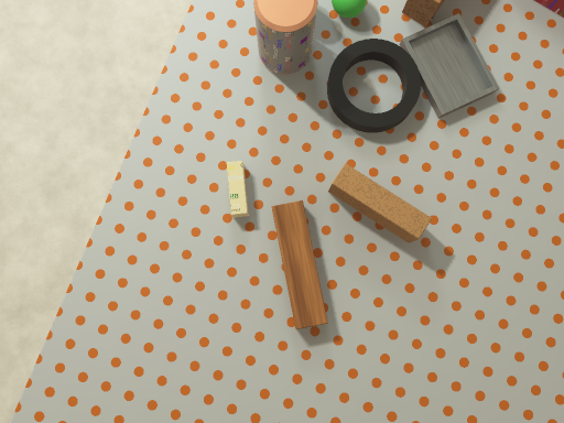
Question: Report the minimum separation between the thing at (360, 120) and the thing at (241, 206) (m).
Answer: 0.127

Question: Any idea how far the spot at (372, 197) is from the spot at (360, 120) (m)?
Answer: 0.101

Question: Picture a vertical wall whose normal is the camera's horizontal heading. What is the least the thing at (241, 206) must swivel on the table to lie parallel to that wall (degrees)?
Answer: 84

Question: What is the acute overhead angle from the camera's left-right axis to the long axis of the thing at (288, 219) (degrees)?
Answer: 79

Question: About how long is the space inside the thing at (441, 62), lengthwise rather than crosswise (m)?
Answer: 0.094

